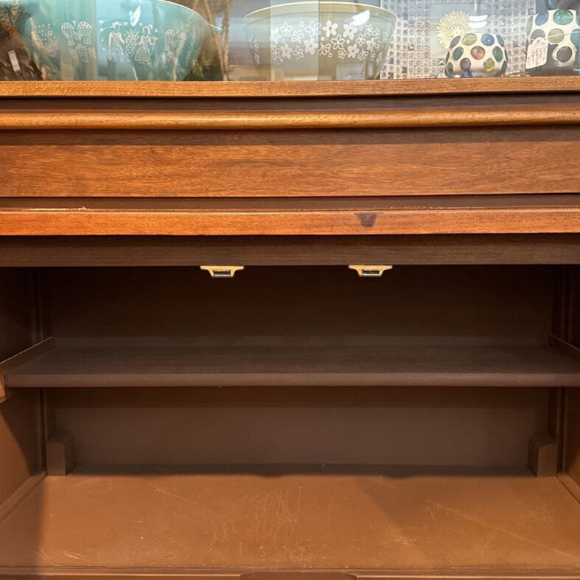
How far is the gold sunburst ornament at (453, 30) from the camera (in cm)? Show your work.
Endpoints: (437, 39), (467, 14)
True size ≈ 6.3 cm
Size in pixels = √((467 − 437)² + (39 − 14)²) = 39 px
Focal length ≈ 570 px
Distance from the camera = focal length × true size / size in pixels = 570 × 6.3 / 39 = 92.1 cm
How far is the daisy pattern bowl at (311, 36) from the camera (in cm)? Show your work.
Endpoints: (244, 30), (394, 30)
True size ≈ 23.5 cm
Size in pixels = 394 − 244 = 150 px
Distance from the camera = focal length × true size / size in pixels = 570 × 23.5 / 150 = 89.3 cm
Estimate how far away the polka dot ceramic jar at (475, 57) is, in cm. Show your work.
Endpoints: (445, 58), (507, 58)
True size ≈ 9.8 cm
Size in pixels = 507 − 445 = 62 px
Distance from the camera = focal length × true size / size in pixels = 570 × 9.8 / 62 = 90.1 cm
